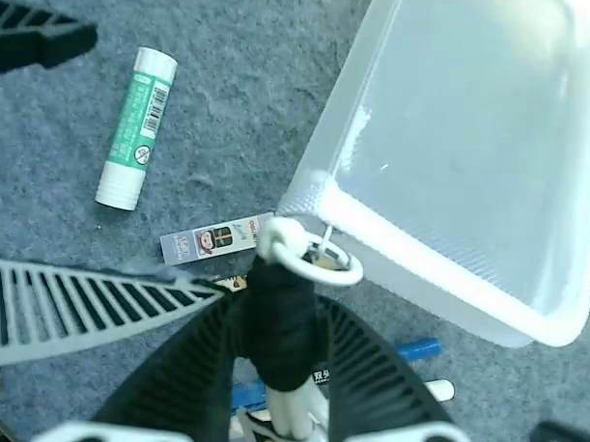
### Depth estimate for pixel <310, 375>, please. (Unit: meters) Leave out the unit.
0.119

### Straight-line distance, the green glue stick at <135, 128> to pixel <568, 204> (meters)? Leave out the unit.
0.244

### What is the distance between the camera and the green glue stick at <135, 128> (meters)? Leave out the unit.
0.223

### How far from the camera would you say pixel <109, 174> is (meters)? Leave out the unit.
0.223

